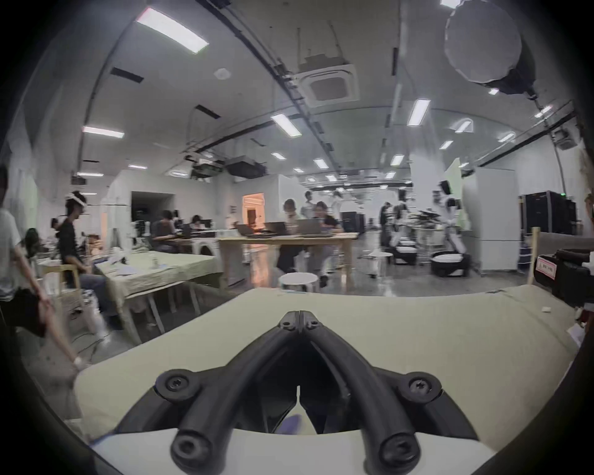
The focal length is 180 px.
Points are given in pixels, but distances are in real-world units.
Straight-line distance, pixel (243, 266) to pixel (304, 87): 10.6ft.
The camera sees pixel (173, 343) at a depth of 1.6ft.
From the lens, pixel (255, 168) is about 21.4ft away.
The 3D distance between pixel (255, 168) and pixel (350, 165) comes to 16.8ft.
The z-distance from the camera to pixel (304, 87) is 7.5ft.
Of pixel (243, 266) and pixel (350, 165), the shallower in depth is pixel (243, 266).
Seen from the camera, of pixel (423, 169) and pixel (307, 143) the further one is pixel (307, 143).
A string stretched from pixel (173, 343) to pixel (423, 169) would measure 21.5ft.
